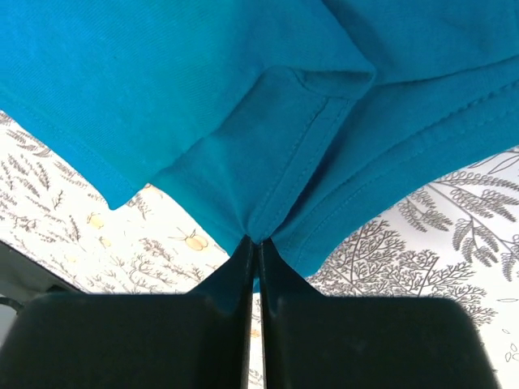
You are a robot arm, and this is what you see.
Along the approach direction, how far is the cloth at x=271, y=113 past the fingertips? 1.4 cm in the pointing direction.
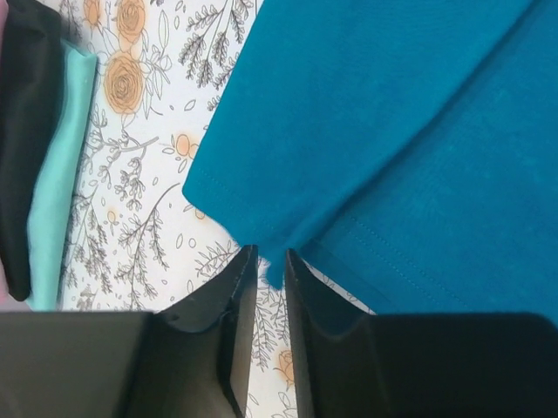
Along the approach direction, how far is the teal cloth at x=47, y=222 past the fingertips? 8.4 cm in the pointing direction.
